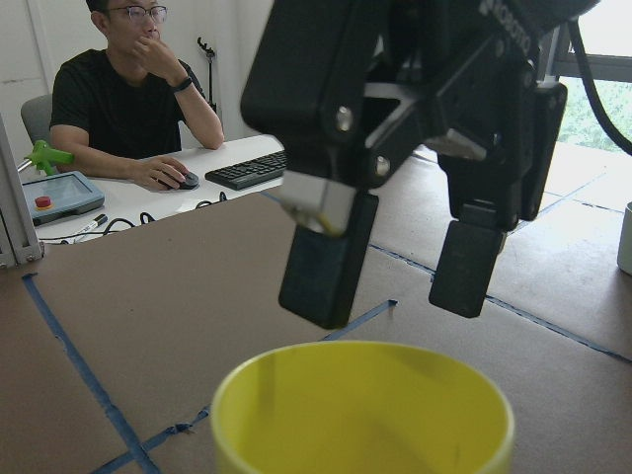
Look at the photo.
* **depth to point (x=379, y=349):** 15.1 centimetres
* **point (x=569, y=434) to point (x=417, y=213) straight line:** 44.8 centimetres
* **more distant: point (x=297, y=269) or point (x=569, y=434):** Point (x=569, y=434)
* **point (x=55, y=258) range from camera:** 62.7 centimetres
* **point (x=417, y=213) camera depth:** 76.3 centimetres
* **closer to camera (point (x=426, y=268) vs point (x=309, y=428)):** Point (x=309, y=428)
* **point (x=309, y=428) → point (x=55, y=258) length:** 59.8 centimetres
